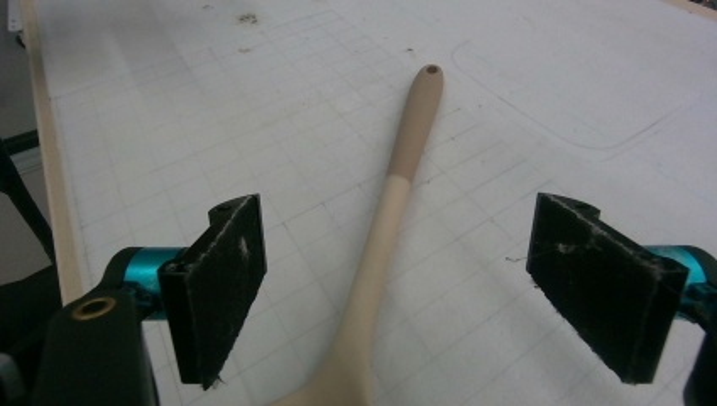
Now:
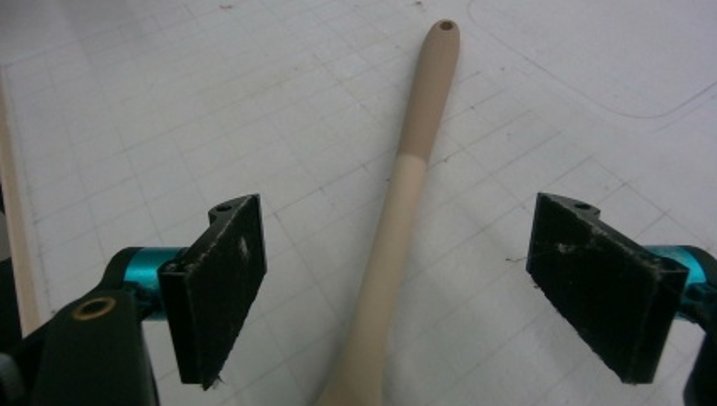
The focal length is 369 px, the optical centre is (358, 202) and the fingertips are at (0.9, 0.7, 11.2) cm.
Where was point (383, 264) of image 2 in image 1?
[373, 264]
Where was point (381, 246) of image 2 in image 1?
[371, 250]
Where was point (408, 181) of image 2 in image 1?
[394, 198]
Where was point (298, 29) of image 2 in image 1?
[306, 70]
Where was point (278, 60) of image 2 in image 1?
[288, 96]
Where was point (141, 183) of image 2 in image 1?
[170, 197]
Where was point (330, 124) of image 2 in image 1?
[332, 150]
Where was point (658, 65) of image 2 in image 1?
[611, 104]
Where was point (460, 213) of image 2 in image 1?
[439, 225]
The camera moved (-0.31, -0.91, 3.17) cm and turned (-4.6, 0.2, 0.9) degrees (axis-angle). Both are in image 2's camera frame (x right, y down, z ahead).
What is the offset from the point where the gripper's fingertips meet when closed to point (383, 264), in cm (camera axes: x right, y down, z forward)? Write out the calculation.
In image 1: (373, 264)
Lens distortion: small
Without the rotation = (373, 264) rotated by (4.6, -0.2, -0.9) degrees = (372, 234)
Shift in y = 234 - 264 = -30 px
Pixels from centre = 234 - 202 = 32 px
Depth = (focal length · move down - pixels from centre · move ahead) / shift = (369 · (-0.91) - 32 · 3.17) / (-30) = (-335.79 - 101.44) / (-30) = -437.23 / (-30) = 14.6 cm
Right of the camera = (x - centre x) · depth / focal length = (383 - 358) · 14.6 / 369 = 1.0 cm
Down from the camera = (y - centre y) · depth / focal length = (264 - 202) · 14.6 / 369 = 2.5 cm
Offset = (right, down, depth) - fingertips = (1.0, 2.5, 14.6) - (0.9, 0.7, 11.2) = (0.1, 1.8, 3.4) cm
Would closing now pinch that exact spot? no
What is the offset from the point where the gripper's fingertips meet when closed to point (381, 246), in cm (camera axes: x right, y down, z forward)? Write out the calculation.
In image 1: (371, 250)
Lens distortion: small
Without the rotation = (371, 250) rotated by (4.6, -0.2, -0.9) degrees = (370, 220)
Shift in y = 220 - 246 = -26 px
Pixels from centre = 220 - 202 = 18 px
Depth = (focal length · move down - pixels from centre · move ahead) / shift = (369 · (-0.91) - 18 · 3.17) / (-26) = (-335.79 - 57.06) / (-26) = -392.85 / (-26) = 15.1 cm
Right of the camera = (x - centre x) · depth / focal length = (381 - 358) · 15.1 / 369 = 0.9 cm
Down from the camera = (y - centre y) · depth / focal length = (246 - 202) · 15.1 / 369 = 1.8 cm
Offset = (right, down, depth) - fingertips = (0.9, 1.8, 15.1) - (0.9, 0.7, 11.2) = (0.0, 1.1, 3.9) cm
Would closing now pinch that exact spot? no
